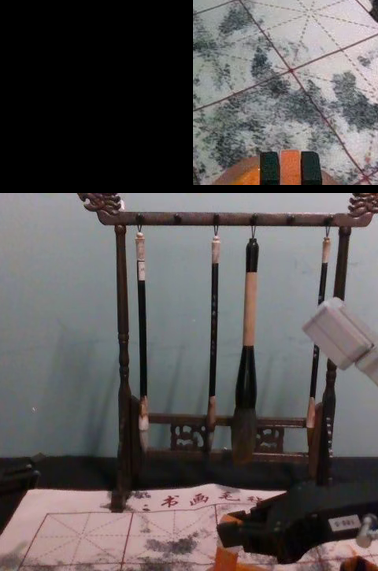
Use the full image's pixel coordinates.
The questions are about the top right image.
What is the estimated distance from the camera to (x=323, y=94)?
293 mm

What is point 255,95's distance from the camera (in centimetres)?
29.1

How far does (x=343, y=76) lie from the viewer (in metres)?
0.304

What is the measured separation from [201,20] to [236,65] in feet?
0.207

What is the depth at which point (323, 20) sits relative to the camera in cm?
33.8

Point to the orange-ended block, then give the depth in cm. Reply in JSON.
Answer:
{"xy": [290, 170], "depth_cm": 16.5}

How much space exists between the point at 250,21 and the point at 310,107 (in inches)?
4.04

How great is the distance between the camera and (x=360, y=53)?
1.043 feet

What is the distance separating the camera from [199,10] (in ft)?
1.121

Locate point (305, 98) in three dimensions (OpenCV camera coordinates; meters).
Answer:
(0.015, 0.004, 0.290)

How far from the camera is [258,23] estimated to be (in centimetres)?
33.4

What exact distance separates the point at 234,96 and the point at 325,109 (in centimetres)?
6.9

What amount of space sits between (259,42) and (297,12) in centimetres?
5.0

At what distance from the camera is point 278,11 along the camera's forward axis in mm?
343

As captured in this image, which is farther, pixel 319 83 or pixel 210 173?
pixel 319 83

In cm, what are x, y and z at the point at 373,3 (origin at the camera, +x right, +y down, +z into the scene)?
(7.9, -8.0, 33.5)
